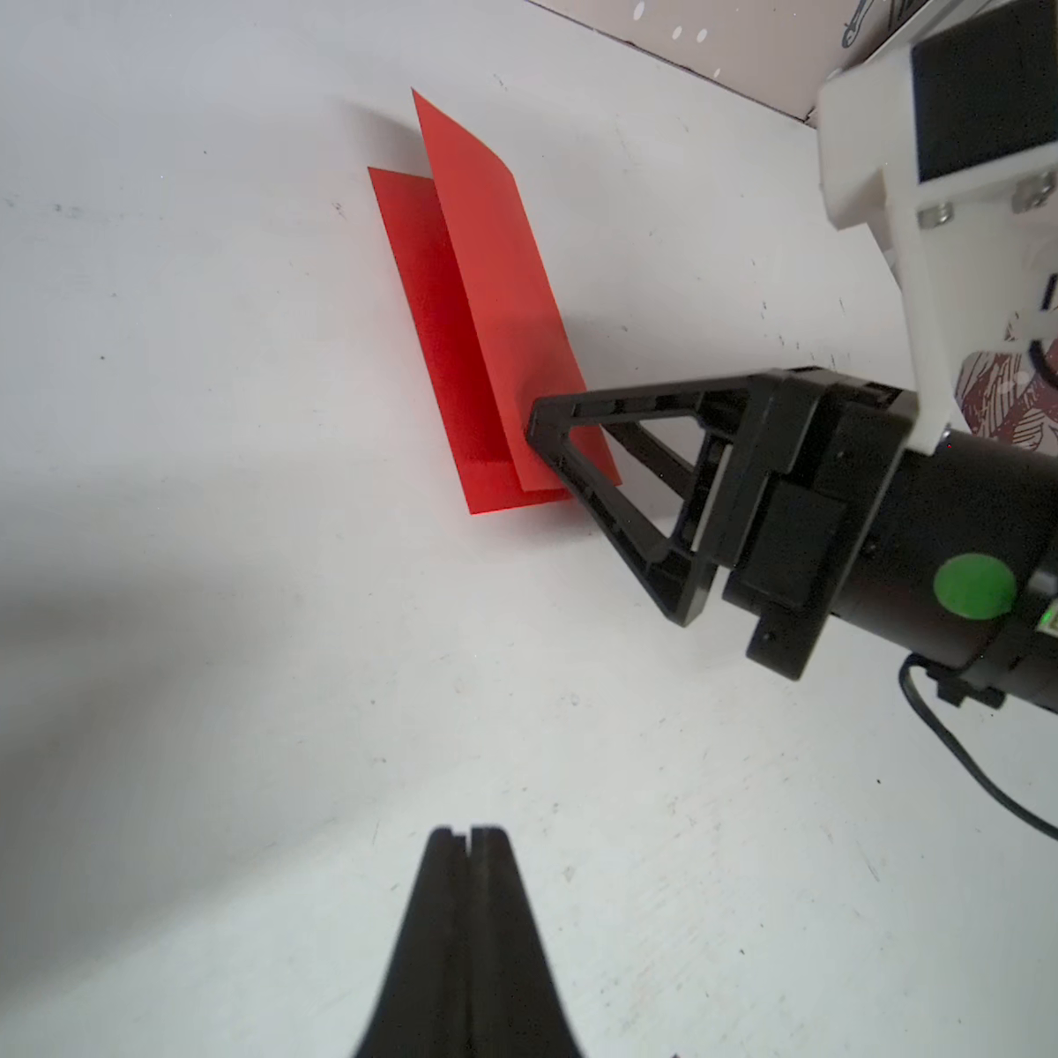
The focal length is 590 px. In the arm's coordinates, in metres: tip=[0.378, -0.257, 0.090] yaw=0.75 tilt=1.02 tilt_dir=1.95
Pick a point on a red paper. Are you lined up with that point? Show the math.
Red paper: pixel (477, 288)
Spot straight below the gripper: (327, 841)
Offset right in the image ≈ 0.022 m
Offset up in the image ≈ 0.157 m
Image right, in the arm's axes = (cos(yaw), sin(yaw)) = (cos(0.75), sin(0.75)) = (0.732, 0.682)
Image up, in the arm's axes = (-sin(yaw), cos(yaw)) = (-0.682, 0.732)
Move = offset right × image right + offset up × image up = 0.022 × (0.732, 0.682) + 0.157 × (-0.682, 0.732) = (-0.091, 0.130) m
New position = tip + move = (0.378, -0.257) + (-0.091, 0.130) = (0.287, -0.127) m
Distance to move = √((-0.091)² + 0.130²) = 0.159 m
Lined up (within 0.02 m)? 0.159 ≥ 0.02, so no
